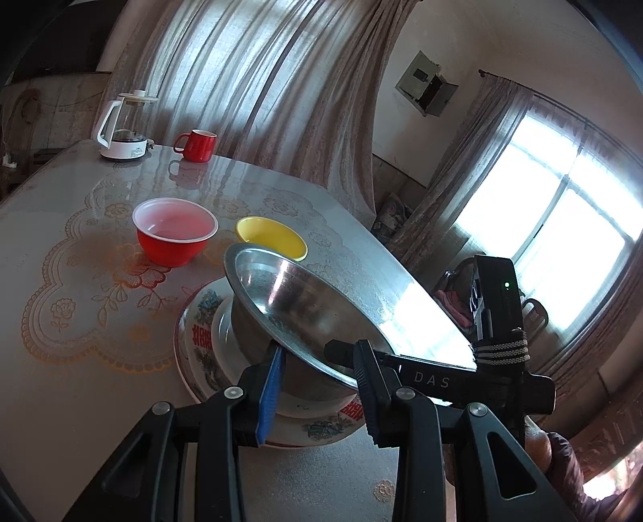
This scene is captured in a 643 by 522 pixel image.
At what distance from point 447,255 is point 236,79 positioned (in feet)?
7.575

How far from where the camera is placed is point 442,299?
1755mm

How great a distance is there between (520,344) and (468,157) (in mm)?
2470

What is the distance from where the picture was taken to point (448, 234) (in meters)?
2.144

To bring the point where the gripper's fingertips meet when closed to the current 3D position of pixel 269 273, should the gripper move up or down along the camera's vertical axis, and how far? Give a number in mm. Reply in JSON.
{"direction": "up", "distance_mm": 41}

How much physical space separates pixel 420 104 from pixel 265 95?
5.276 feet

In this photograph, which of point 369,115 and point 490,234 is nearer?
point 369,115

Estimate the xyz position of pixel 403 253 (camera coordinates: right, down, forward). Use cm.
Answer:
(86.6, -27.5, 241.8)

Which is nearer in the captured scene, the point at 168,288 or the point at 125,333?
the point at 125,333

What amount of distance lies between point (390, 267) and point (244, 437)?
0.585m

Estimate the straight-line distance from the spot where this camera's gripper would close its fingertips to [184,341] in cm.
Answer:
10.5

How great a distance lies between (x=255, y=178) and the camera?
2.171ft

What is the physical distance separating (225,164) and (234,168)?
0.032m

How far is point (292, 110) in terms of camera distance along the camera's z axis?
1.434m

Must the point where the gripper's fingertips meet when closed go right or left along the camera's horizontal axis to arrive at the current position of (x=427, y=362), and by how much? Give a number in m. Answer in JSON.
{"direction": "right", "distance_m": 0.069}

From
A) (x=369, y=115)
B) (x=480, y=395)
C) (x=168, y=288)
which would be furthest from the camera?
(x=369, y=115)

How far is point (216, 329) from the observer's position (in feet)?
0.614

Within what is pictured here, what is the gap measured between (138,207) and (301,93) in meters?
1.665

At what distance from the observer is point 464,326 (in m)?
1.662

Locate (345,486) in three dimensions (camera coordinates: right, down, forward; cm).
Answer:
(2.3, 17.8, 15.8)

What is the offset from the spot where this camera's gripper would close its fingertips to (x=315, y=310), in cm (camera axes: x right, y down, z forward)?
(-0.3, -0.6, 10.5)

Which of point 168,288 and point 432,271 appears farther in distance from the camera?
point 432,271

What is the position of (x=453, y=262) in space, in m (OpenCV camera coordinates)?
(1.287, -0.177, 2.115)

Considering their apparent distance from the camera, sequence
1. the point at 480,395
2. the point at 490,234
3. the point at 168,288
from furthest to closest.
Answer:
1. the point at 490,234
2. the point at 168,288
3. the point at 480,395

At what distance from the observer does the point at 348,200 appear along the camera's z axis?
1912mm

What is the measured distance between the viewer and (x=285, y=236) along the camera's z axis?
0.396 meters

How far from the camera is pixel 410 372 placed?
5.59 inches
